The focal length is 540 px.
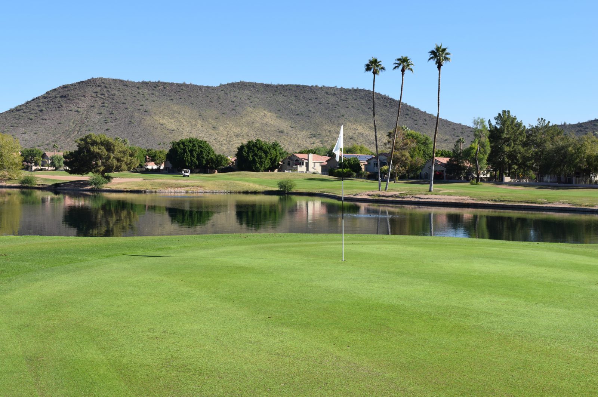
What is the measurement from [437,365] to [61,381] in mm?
4995

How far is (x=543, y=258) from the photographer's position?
17812 mm

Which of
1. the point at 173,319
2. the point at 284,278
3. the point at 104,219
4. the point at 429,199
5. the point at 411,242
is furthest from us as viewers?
the point at 429,199

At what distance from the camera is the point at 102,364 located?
7.38 meters

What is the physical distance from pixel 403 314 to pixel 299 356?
289 centimetres

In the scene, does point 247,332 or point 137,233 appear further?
point 137,233

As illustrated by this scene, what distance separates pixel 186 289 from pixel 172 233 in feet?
82.4

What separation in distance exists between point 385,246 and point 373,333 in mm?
13044

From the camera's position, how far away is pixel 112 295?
37.1 feet

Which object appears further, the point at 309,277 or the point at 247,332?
the point at 309,277

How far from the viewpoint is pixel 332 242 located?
24.3 meters

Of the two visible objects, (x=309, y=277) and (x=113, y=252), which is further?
(x=113, y=252)

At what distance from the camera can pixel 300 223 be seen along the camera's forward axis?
4441cm

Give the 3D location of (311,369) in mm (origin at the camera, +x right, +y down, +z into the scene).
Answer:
(165, 2325, 7301)

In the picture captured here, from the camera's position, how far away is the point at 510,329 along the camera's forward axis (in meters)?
9.06

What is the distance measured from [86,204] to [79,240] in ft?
138

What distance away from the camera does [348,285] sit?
41.1 feet

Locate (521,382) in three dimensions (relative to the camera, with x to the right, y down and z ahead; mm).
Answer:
(2873, 2375, 6941)

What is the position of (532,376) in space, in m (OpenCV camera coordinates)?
(3.10, 2.36, 7.12)

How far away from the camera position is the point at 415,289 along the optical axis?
1199 centimetres

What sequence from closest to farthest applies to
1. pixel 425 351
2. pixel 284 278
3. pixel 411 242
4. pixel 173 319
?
pixel 425 351
pixel 173 319
pixel 284 278
pixel 411 242

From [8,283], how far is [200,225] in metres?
29.1

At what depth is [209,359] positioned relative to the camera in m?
7.59
